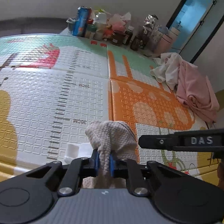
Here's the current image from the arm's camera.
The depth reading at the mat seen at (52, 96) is 11.0 inches.
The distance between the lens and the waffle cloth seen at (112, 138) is 6.1 inches.
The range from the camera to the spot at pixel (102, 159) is 5.2 inches.
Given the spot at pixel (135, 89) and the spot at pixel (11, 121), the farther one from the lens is the spot at pixel (135, 89).
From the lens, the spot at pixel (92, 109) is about 11.6 inches away.
